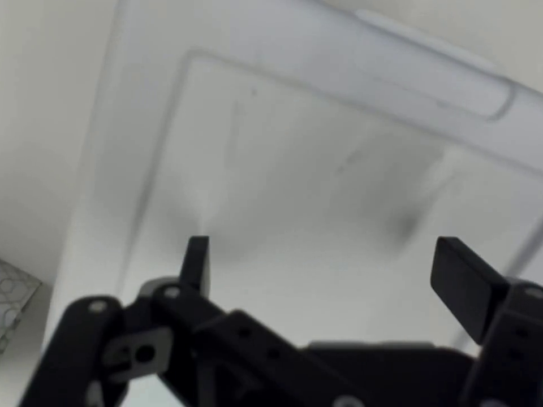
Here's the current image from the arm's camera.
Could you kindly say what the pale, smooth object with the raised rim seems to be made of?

Translucent or whitish plastic

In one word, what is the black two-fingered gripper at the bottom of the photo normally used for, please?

Grasping

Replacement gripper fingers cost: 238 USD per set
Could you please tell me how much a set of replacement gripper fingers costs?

A set of replacement gripper fingers costs 238 USD.

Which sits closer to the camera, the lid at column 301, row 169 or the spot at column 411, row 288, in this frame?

The lid at column 301, row 169

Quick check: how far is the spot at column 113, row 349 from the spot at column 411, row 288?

12.6 centimetres

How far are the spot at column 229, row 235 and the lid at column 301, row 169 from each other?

3.7 centimetres

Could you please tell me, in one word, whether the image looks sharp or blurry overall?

Blurry

